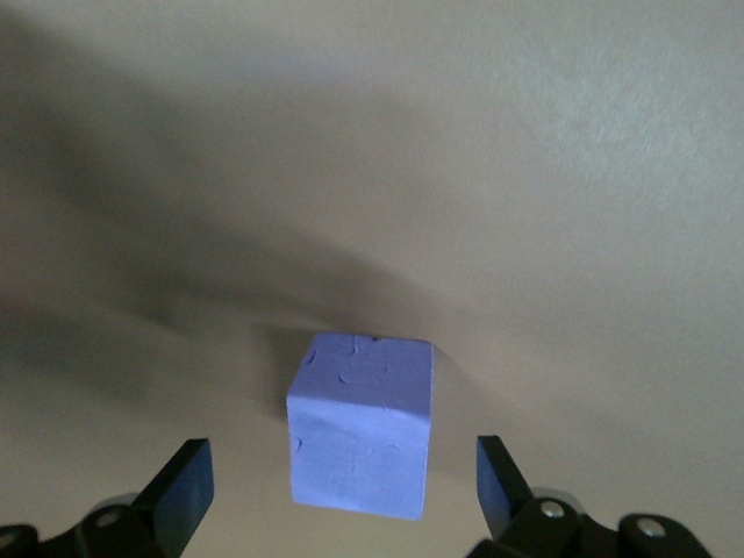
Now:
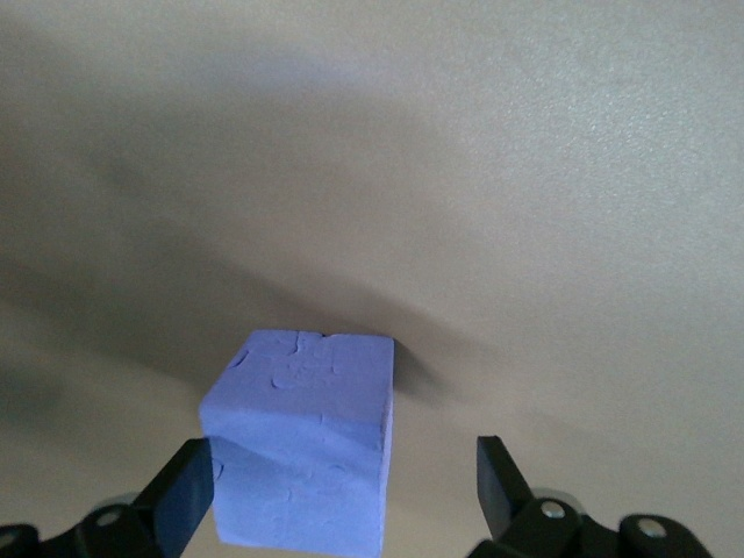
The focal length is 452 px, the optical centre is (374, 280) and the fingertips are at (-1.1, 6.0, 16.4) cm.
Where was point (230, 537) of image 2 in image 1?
[302, 499]
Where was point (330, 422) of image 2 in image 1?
[389, 411]
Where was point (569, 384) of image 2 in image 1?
[579, 371]
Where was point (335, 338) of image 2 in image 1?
[384, 342]
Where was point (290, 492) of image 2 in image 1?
[353, 464]
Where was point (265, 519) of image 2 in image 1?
[331, 485]
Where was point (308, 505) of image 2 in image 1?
[367, 475]
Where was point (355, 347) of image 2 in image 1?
[401, 350]
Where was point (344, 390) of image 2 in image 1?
[398, 386]
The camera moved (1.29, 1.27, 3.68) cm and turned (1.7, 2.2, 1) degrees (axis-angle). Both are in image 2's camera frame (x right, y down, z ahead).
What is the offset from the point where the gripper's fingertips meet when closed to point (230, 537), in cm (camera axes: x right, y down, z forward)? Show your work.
Match in image 1: (302, 499)
Lens distortion: small
Corrected for the turn = (302, 499) rotated by (-1.7, -2.2, -1) degrees = (287, 519)
Disparity in x = 287 − 230 = 57 px
Pixels from centre = 287 − 374 = -87 px
Depth = (focal length × move right − pixels from centre × move ahead) ÷ disparity = (452 × 1.29 − (-87) × 3.68) ÷ 57 = (583.08 − (-320.16)) ÷ 57 = 903.24 ÷ 57 = 15.8 cm
Right of the camera = (x − centre x) × depth ÷ focal length = (230 − 374) × 15.8 ÷ 452 = -5.0 cm
Down from the camera = (y − centre y) × depth ÷ focal length = (537 − 280) × 15.8 ÷ 452 = 9.0 cm
Offset = (right, down, depth) − fingertips = (-5.0, 9.0, 15.8) − (-1.1, 6.0, 16.4) = (-3.9, 3.0, -0.6) cm
Between the fingers? no
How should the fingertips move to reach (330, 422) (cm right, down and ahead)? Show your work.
Match in image 1: (389, 411)
Lens distortion: small
Corrected for the turn = (389, 411) rotated by (-1.7, -2.2, -1) degrees = (374, 425)
Disparity in x = 374 − 330 = 44 px
Pixels from centre = 374 − 374 = 0 px
Depth = (focal length × move right − pixels from centre × move ahead) ÷ disparity = (452 × 1.29 − 0 × 3.68) ÷ 44 = (583.08 − 0) ÷ 44 = 583.08 ÷ 44 = 13.3 cm
Right of the camera = (x − centre x) × depth ÷ focal length = (330 − 374) × 13.3 ÷ 452 = -1.3 cm
Down from the camera = (y − centre y) × depth ÷ focal length = (422 − 280) × 13.3 ÷ 452 = 4.2 cm
Offset = (right, down, depth) − fingertips = (-1.3, 4.2, 13.3) − (-1.1, 6.0, 16.4) = (-0.2, -1.8, -3.1) cm
Between the fingers? no
